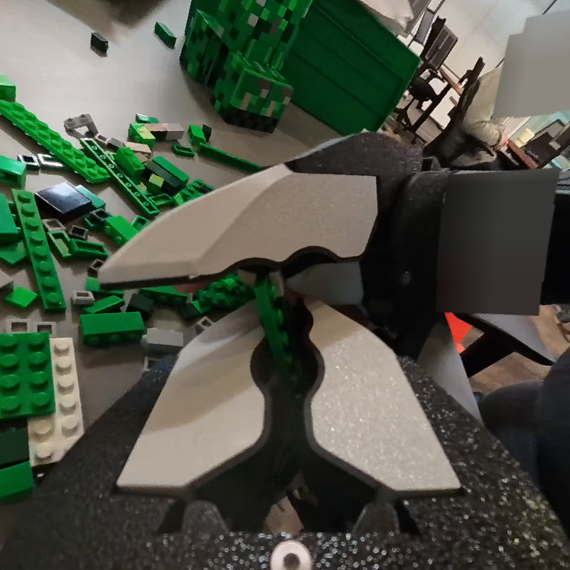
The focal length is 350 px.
**Question:** Give the depth of the spot at column 565, row 441 relative to the camera. [mm]
**Answer:** 227

**Question:** Find the distance between the spot at column 185, row 75 and the camera. [mm]
**Answer:** 379

**Question:** Does the camera see the spot at column 167, row 508 from a shorter distance than the spot at column 252, row 514?
**Answer:** Yep

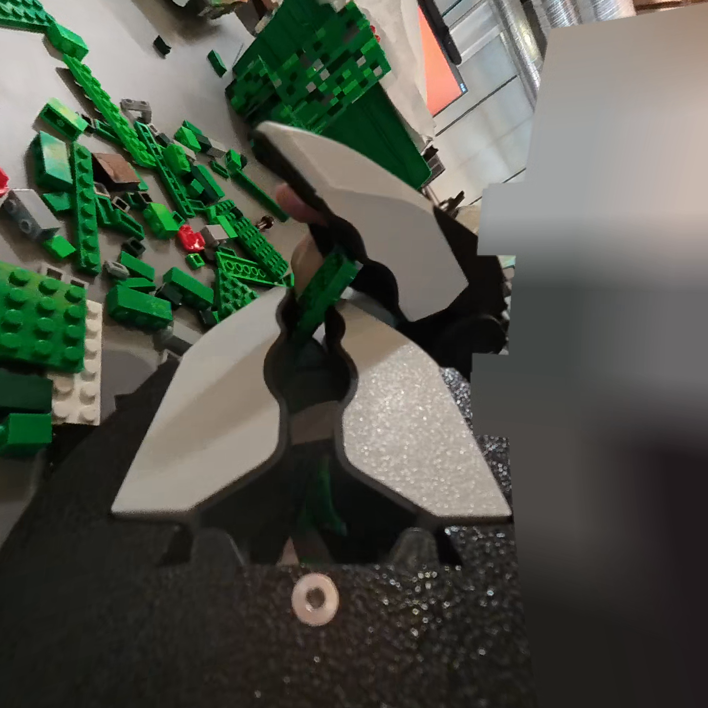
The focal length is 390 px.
**Question:** Give the depth of the spot at column 120, row 411 relative to the camera. [mm]
**Answer:** 77

**Question:** Find the distance between the spot at column 221, row 51 and the camera. [mm]
**Answer:** 433

**Question:** Does the camera see the spot at column 403, row 9 from a shorter distance than the spot at column 228, row 688?
**Answer:** Nope

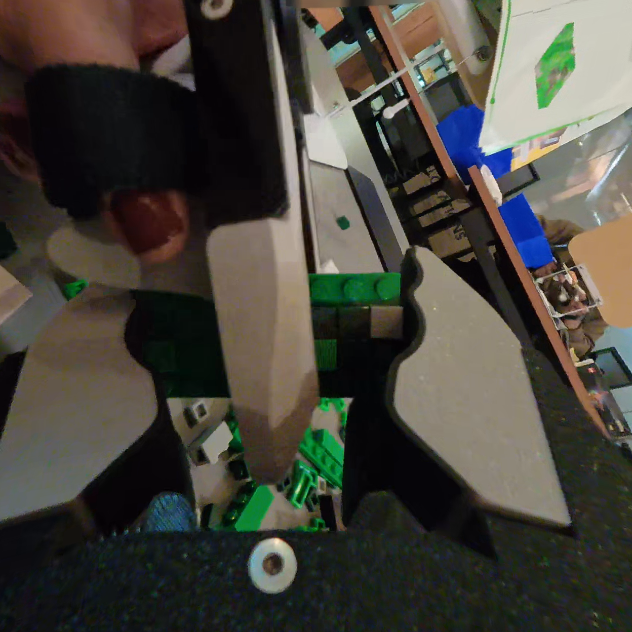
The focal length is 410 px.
**Question:** Give the depth of the spot at column 268, row 89 relative to the camera. [mm]
**Answer:** 64

**Question:** Find the distance between the spot at column 1, row 270 and the camera. [mm]
**Answer:** 108

**Question:** Does the camera see the spot at column 554, row 119 from a shorter distance than the spot at column 49, row 82?
**Answer:** Nope

